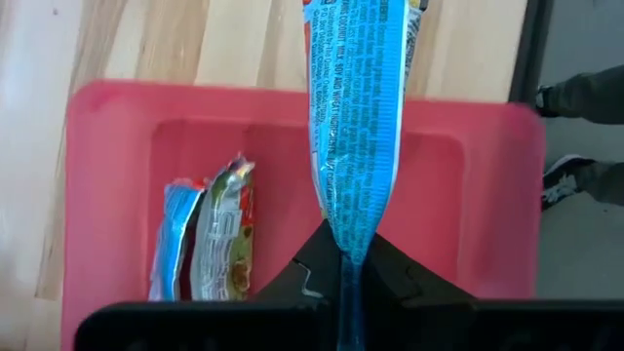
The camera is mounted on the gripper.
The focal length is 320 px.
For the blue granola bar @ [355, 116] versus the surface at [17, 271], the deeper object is the surface at [17, 271].
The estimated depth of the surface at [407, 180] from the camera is 23.9 centimeters.
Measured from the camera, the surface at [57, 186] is 22.8 centimeters away.
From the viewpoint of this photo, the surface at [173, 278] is 19.6 centimeters away.
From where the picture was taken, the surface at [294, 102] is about 23.4 centimeters away.
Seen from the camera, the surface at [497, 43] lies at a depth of 23.8 centimeters.
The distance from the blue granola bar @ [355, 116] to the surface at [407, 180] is 17.0 centimeters.
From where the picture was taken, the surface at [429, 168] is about 23.9 centimeters away.
